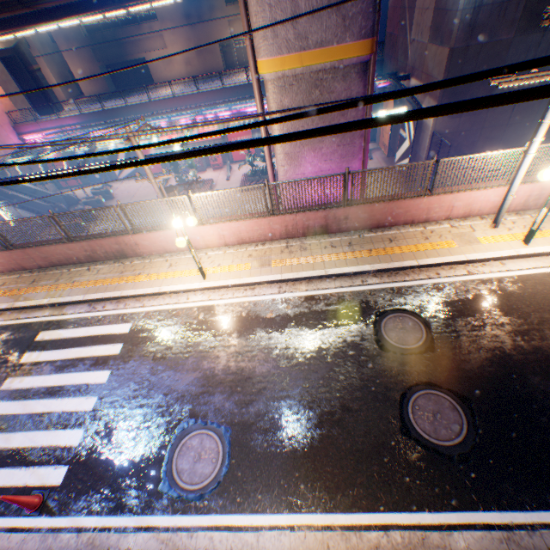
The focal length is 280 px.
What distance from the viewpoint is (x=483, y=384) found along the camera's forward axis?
231 inches

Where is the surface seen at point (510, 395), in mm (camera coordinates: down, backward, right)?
(2473, -5633, 4814)

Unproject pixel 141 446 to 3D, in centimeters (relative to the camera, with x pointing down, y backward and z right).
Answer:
(375, -601, -292)

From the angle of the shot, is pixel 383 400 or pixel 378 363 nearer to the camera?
pixel 383 400

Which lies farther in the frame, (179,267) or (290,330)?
(179,267)

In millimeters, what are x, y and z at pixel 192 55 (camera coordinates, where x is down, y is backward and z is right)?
(-32586, -40812, -12180)

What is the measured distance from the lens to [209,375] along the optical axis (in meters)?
6.96

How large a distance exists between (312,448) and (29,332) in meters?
9.59

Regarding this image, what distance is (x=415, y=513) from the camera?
4.61 meters

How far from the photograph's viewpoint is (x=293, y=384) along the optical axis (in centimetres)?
647

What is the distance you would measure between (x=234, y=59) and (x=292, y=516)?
171 ft

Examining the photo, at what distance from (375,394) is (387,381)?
0.41 meters

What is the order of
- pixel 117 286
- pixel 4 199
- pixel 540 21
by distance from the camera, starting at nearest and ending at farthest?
pixel 540 21 < pixel 117 286 < pixel 4 199

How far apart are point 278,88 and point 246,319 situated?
22.6 ft

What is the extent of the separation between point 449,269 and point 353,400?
505 cm

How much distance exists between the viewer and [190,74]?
42406 mm

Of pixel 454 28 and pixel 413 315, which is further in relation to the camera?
pixel 454 28

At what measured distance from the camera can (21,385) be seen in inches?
299

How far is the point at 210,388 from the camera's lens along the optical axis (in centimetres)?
671

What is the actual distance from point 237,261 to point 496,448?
794cm

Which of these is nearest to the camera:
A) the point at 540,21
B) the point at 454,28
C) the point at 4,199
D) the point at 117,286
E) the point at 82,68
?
the point at 540,21

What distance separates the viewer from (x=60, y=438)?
21.0 feet

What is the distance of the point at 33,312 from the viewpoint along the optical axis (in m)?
9.65
